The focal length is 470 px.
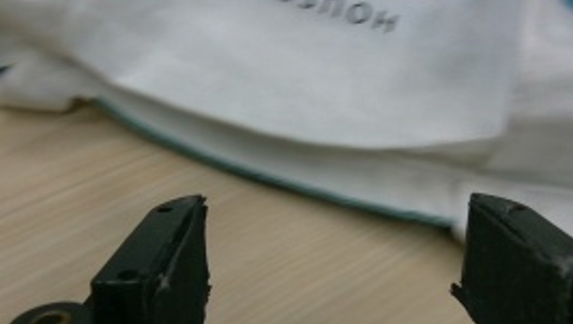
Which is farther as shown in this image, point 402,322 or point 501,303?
point 402,322

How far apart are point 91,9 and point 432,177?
0.15 meters

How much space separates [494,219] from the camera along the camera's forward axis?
0.09 meters

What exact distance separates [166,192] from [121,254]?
0.320 feet

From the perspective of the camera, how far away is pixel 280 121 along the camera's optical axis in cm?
17.8

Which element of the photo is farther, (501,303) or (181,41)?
(181,41)

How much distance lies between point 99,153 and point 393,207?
113mm

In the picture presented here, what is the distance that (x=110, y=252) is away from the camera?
0.16 meters

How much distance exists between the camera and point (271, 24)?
0.20 metres

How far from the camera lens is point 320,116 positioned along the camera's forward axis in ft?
0.59

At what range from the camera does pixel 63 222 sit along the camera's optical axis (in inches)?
6.37

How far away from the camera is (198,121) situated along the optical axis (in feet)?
0.60

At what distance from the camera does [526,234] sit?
79mm

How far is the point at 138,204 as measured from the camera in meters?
0.17

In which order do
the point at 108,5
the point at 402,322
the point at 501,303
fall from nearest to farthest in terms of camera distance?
1. the point at 501,303
2. the point at 402,322
3. the point at 108,5

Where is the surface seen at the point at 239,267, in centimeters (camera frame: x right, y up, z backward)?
(-1.6, -3.6, -15.6)

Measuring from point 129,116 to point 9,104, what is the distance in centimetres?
5.1

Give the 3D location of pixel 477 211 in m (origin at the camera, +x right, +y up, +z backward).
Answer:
(0.038, -0.010, -0.091)

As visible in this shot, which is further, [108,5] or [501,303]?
[108,5]

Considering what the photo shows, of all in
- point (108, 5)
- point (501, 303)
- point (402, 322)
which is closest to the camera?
point (501, 303)

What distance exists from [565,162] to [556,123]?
2.5 cm

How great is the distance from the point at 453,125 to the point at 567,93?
3.9 centimetres

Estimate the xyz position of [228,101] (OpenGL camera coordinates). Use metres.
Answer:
(-0.022, 0.023, -0.183)
